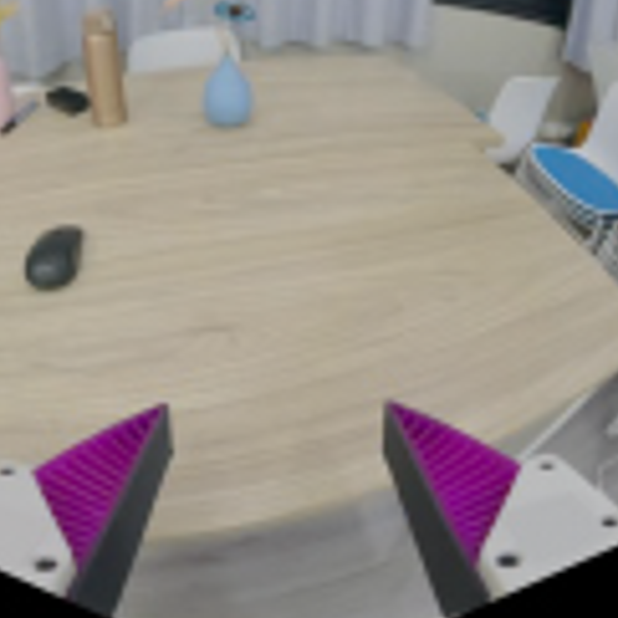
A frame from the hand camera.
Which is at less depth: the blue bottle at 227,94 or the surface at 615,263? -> the blue bottle at 227,94
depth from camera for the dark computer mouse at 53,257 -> about 41.8 centimetres
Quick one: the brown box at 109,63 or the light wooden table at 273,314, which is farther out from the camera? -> the brown box
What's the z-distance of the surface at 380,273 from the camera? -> about 50.0 centimetres
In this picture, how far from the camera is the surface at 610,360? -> about 43.3 centimetres
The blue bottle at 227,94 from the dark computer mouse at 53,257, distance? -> about 40.6 centimetres
